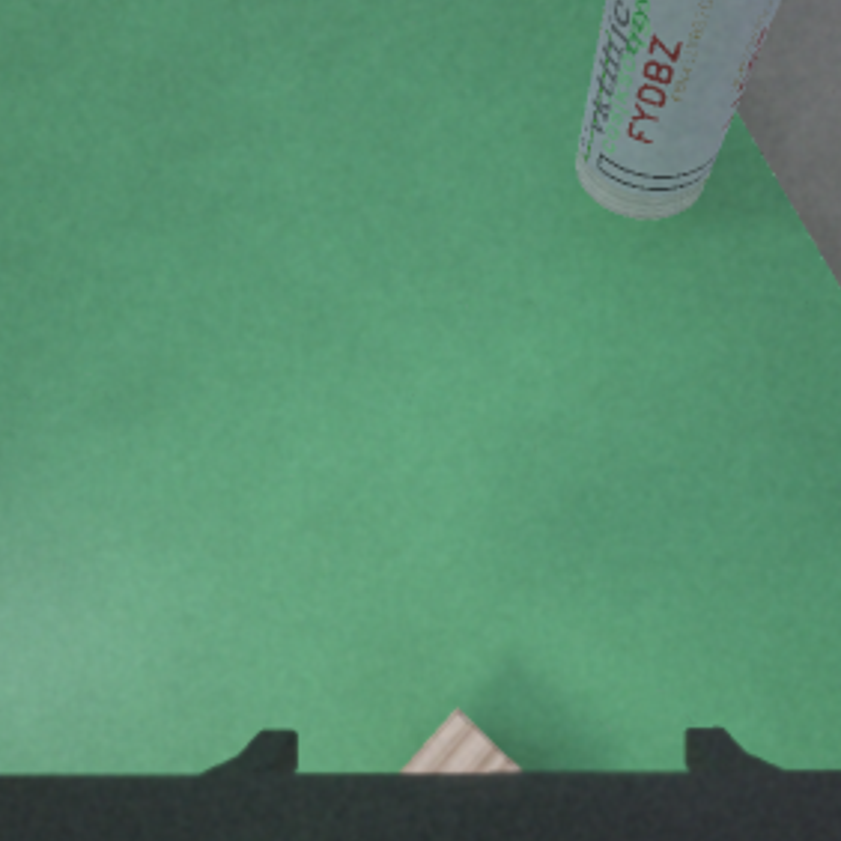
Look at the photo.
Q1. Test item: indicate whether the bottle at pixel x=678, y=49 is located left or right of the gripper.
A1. right

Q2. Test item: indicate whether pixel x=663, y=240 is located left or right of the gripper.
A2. right

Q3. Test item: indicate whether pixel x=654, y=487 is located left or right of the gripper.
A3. right

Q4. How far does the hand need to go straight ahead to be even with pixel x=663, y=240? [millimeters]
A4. 226 mm

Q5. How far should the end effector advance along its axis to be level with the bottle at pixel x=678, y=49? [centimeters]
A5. 15.1 cm

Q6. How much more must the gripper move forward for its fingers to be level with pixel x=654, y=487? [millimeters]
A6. 172 mm

